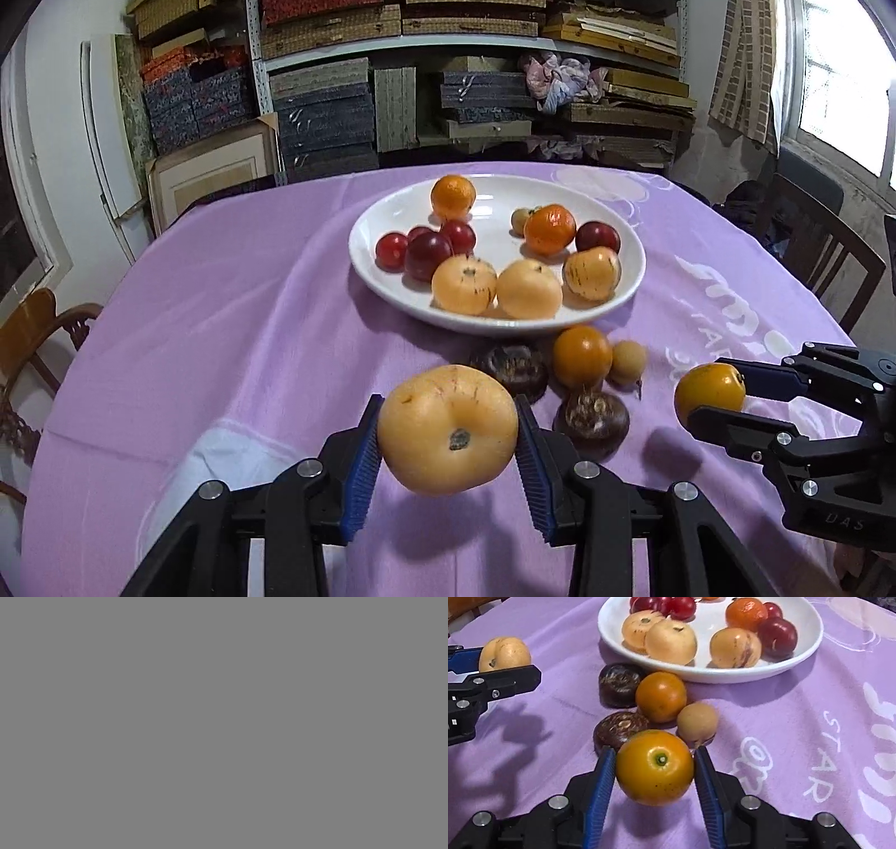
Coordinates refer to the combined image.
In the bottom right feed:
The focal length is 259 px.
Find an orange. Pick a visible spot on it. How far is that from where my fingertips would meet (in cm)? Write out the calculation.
Where the fingertips would meet: at (655, 760), depth ~ 12.9 cm
Orange: at (654, 766), depth ~ 10.4 cm
Forward = object depth - fingertip depth = 10.4 - 12.9 = -2.5 cm
Right of the fingertips ~ 0.0 cm
Down from the fingertips ~ -0.5 cm
Total distance = sqrt(forward**2 + right**2 + down**2) = sqrt((-2.5)**2 + 0.0**2 + (-0.5)**2) = 2.5 cm
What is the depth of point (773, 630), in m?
0.22
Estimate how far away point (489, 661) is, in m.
0.16
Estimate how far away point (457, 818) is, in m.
0.14
